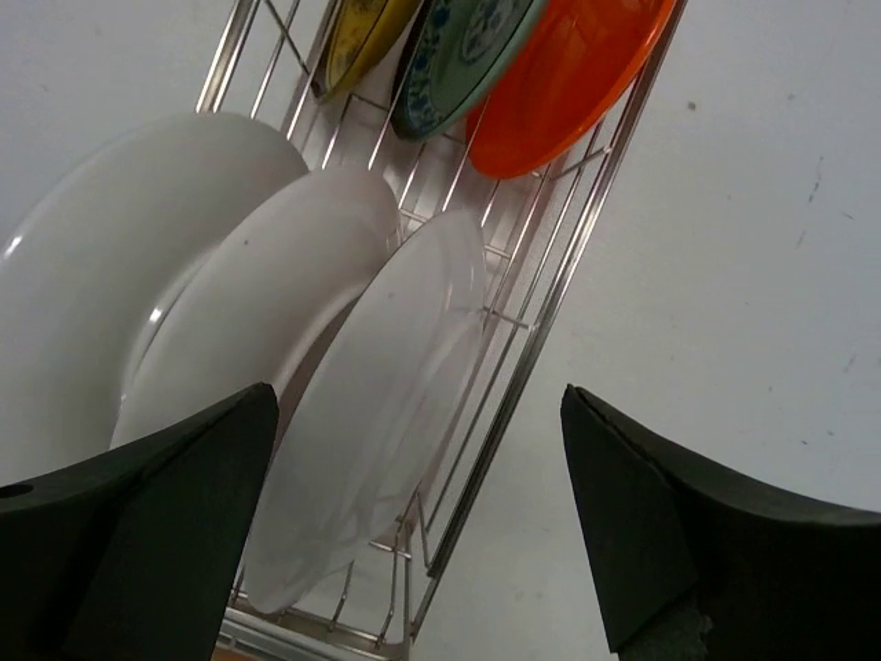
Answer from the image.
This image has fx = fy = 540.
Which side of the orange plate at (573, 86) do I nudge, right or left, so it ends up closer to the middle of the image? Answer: right
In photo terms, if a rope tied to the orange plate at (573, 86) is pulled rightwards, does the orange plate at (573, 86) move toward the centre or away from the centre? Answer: away from the centre
